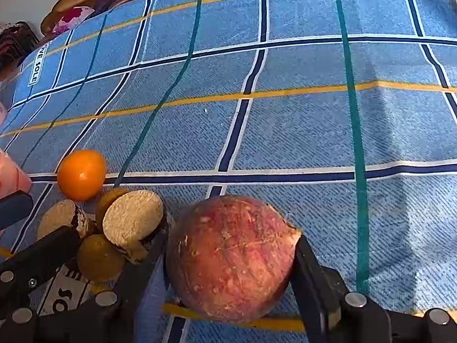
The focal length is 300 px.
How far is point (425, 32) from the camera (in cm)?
21.2
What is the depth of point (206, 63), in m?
0.274
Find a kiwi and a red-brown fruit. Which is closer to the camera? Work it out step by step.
Kiwi: pixel (100, 263), depth ≈ 13.2 cm
Red-brown fruit: pixel (231, 250), depth ≈ 9.2 cm
Comparison: 9.2 < 13.2
Closer: red-brown fruit
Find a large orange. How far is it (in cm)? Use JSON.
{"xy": [82, 171], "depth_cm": 18.0}
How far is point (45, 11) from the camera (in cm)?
313.2
